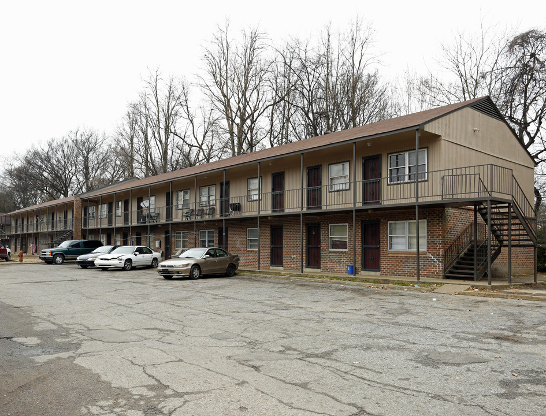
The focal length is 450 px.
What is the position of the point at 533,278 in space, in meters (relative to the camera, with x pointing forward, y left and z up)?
(18.58, -10.69, -2.91)

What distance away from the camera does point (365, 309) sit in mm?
10695

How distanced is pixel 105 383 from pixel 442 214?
47.4ft

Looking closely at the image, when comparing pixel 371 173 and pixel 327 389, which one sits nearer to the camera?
pixel 327 389

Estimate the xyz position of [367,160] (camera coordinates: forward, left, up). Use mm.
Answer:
(19578, -4105, 2040)

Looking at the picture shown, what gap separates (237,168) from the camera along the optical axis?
2495 centimetres

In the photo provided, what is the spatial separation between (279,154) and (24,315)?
13.8m

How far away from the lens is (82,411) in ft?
14.4

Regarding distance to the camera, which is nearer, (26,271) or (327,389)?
(327,389)

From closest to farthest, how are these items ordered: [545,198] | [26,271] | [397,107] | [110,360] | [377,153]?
[110,360] → [377,153] → [26,271] → [545,198] → [397,107]

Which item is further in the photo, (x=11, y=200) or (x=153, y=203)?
(x=11, y=200)

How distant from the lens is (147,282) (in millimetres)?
17891

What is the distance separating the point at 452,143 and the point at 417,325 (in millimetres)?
11025

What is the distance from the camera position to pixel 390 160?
1862cm

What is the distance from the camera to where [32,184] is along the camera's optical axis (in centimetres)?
6350

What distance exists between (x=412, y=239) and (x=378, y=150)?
13.3ft

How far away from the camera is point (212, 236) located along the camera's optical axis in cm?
2803

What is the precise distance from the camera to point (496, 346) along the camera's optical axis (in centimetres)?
693

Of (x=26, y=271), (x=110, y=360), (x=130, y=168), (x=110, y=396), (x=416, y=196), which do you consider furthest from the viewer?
(x=130, y=168)

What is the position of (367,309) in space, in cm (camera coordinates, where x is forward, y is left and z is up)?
(1078, -225, -242)

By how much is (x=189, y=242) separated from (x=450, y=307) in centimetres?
2142

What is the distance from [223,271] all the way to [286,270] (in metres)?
3.54

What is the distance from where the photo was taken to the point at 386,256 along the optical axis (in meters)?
18.4
